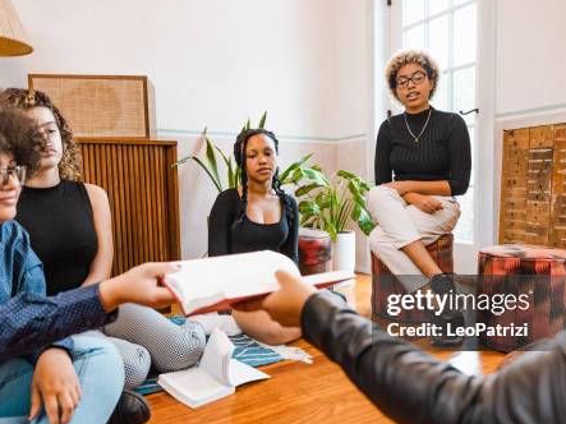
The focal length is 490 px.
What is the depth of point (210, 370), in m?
1.626
